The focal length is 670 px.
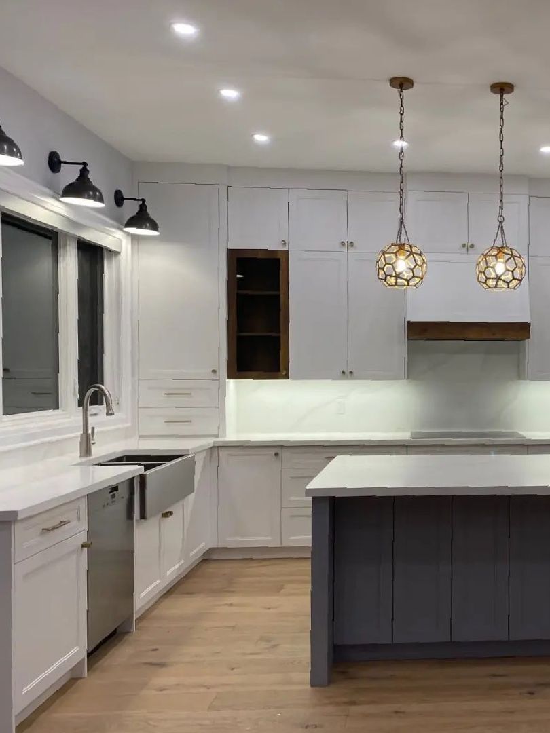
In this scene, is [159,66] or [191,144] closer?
[159,66]

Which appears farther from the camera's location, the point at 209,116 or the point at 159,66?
the point at 209,116

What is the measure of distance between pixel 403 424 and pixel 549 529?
8.26 ft

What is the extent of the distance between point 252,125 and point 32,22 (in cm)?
155

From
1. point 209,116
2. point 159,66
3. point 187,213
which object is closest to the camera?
point 159,66

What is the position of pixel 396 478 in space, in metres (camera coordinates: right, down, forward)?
(0.52, 0.48, 2.86)

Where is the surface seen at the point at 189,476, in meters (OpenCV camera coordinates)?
(-0.55, 0.70, 4.27)

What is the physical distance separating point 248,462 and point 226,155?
7.21ft

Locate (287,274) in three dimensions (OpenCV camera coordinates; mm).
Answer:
(95, -698, 5066)

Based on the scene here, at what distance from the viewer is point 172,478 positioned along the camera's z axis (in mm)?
3932

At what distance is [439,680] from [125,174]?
150 inches

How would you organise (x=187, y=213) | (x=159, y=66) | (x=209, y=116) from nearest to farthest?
1. (x=159, y=66)
2. (x=209, y=116)
3. (x=187, y=213)

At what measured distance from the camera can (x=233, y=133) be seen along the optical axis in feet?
14.1

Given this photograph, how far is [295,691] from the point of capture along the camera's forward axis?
277 centimetres

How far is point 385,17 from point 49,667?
9.67 feet

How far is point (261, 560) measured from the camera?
484 centimetres

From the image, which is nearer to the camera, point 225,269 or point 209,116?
point 209,116

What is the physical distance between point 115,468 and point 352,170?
9.87 ft

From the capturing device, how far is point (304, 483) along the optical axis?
15.9 ft

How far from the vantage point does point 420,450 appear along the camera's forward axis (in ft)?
15.9

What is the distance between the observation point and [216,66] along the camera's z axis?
3.30 metres

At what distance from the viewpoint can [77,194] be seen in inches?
137

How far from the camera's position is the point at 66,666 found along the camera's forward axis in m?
2.70
